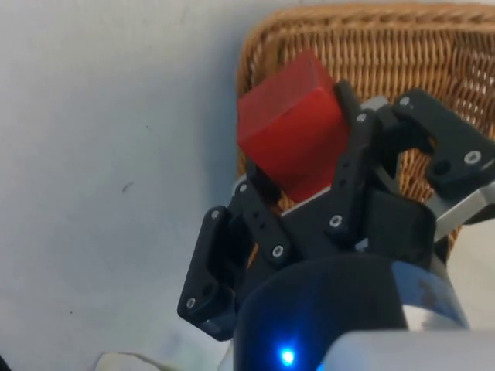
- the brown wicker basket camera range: 34.6 centimetres.
